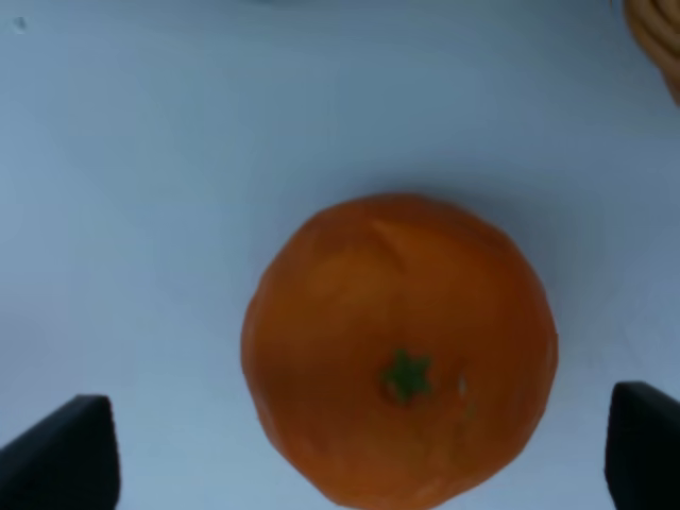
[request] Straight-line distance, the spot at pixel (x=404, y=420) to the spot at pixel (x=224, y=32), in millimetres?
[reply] 124
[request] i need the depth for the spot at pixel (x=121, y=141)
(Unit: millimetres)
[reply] 191
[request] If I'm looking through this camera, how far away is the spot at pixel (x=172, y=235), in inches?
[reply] 7.6
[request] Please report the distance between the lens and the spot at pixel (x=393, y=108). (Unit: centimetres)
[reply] 18.8
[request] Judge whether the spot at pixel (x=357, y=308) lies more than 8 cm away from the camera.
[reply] yes
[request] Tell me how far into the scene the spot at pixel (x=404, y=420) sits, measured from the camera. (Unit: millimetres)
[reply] 128
